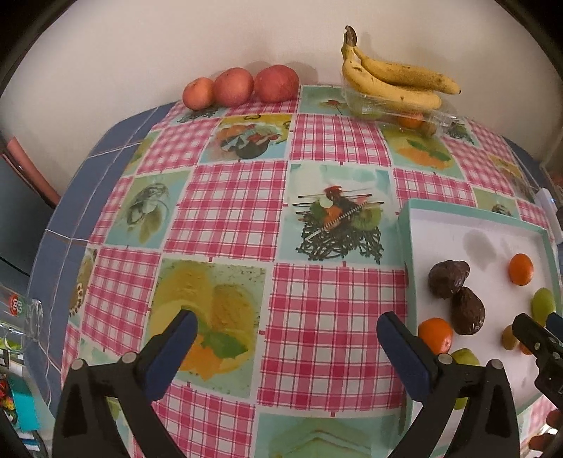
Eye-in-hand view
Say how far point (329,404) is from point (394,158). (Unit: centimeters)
26.7 cm
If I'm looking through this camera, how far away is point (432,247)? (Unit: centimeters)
17.6 cm
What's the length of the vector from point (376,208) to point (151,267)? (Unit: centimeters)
24.1 cm
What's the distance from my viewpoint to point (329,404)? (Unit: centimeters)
13.3 cm
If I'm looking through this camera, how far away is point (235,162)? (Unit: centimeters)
24.5 cm
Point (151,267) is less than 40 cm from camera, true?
Yes
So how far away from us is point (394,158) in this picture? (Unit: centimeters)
22.4 cm
